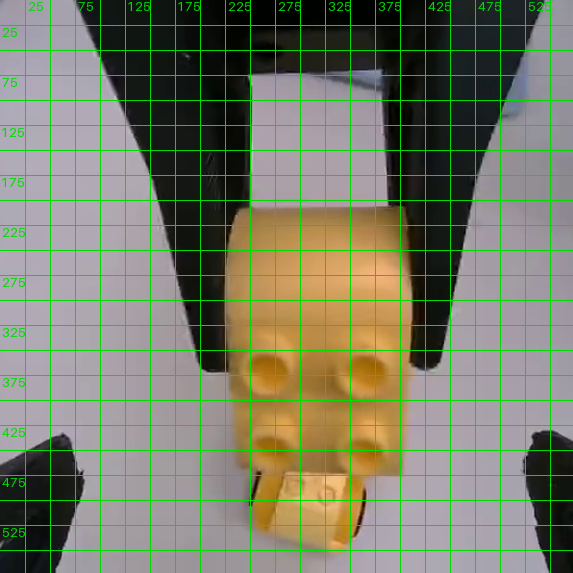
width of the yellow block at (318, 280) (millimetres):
30
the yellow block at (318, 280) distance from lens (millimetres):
76
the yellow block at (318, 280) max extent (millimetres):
48
